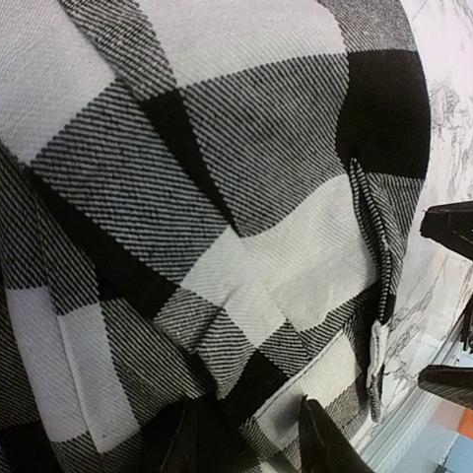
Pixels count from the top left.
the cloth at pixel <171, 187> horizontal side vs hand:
Left
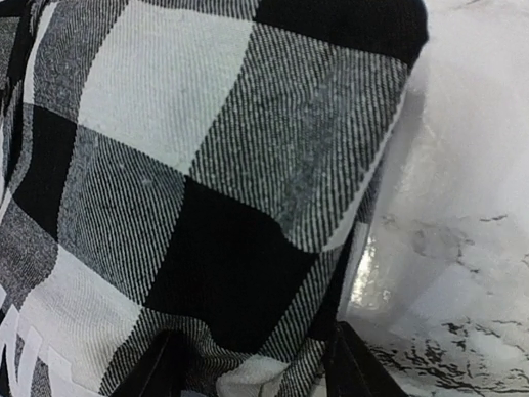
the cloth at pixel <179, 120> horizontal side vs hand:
Left
